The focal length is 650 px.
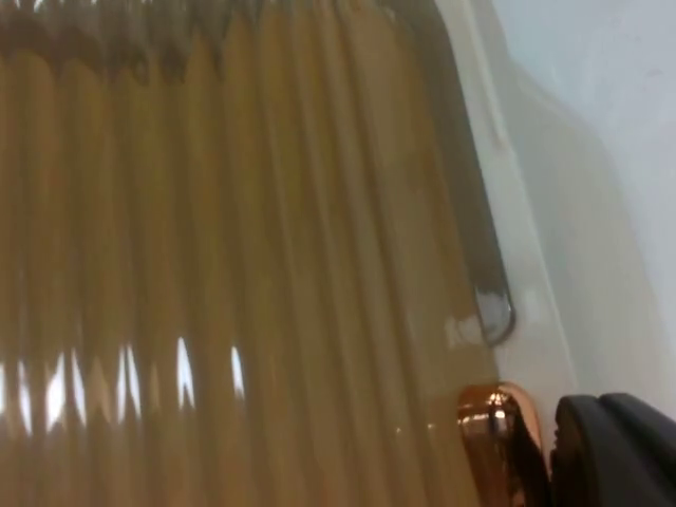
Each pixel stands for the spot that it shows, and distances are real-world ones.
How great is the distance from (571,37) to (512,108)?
0.037 m

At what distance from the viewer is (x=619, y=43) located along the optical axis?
267mm

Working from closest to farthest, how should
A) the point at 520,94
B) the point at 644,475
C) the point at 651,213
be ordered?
the point at 644,475
the point at 651,213
the point at 520,94

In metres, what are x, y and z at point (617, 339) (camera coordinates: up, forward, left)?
(-0.029, 0.257, -0.108)

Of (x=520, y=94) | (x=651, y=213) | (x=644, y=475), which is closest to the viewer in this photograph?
(x=644, y=475)

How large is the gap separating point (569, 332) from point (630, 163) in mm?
72

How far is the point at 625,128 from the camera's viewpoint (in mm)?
262

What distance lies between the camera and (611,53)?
0.269 m

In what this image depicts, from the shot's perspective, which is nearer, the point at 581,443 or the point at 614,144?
the point at 581,443

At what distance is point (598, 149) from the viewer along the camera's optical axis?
0.882ft

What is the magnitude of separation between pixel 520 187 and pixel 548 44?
63mm

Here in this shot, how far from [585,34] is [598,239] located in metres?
0.088

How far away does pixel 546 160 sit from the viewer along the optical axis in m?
0.285

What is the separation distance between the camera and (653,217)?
25.2 centimetres

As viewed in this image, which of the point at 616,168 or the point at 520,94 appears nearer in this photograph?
the point at 616,168

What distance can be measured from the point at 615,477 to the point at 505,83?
8.91 inches

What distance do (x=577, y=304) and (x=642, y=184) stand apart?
0.054 m

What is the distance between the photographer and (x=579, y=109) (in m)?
0.276

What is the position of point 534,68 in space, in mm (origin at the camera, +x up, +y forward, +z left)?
(88, 292, -86)

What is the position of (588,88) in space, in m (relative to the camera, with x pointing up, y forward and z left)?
(0.074, 0.274, -0.103)

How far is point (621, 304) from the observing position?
257mm

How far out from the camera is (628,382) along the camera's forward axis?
25.2 centimetres

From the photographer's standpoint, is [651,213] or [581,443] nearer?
[581,443]
